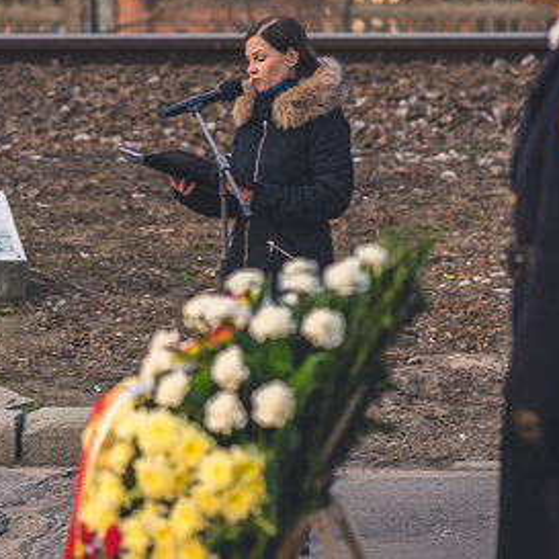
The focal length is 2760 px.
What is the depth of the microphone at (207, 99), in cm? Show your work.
Edges: (164, 117), (243, 83)
Real size across the view: about 29.6 cm
Size in pixels = sqrt((243 - 164)^2 + (117 - 83)^2) = 86 px
Depth = focal length * real size / size in pixels = 2760 * 29.6 / 86 = 950.0 cm
